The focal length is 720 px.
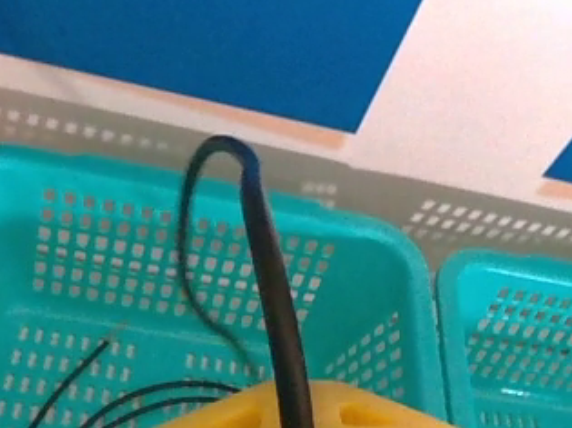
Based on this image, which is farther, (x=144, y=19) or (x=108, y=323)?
(x=108, y=323)

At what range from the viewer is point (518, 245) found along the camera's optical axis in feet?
1.636

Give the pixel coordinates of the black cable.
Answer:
[273,265]

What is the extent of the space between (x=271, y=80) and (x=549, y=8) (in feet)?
0.488

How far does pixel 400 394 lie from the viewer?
37.0 cm

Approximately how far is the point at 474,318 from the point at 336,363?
3.50 inches

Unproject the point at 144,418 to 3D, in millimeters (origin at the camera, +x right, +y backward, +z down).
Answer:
(-80, -414, 115)

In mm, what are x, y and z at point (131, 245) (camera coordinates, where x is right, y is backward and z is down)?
(-88, -409, 17)

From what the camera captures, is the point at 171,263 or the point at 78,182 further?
the point at 171,263

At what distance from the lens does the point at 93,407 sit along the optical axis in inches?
16.13

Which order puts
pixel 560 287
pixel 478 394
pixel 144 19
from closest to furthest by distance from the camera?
pixel 144 19 < pixel 560 287 < pixel 478 394

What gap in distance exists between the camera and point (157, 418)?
41.6 centimetres

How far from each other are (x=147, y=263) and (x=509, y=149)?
22.4cm

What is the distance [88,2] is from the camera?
355 millimetres

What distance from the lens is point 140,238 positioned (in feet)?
1.330

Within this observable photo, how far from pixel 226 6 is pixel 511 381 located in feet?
1.014

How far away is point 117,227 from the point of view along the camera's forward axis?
400 mm

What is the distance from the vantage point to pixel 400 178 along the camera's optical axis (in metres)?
0.451
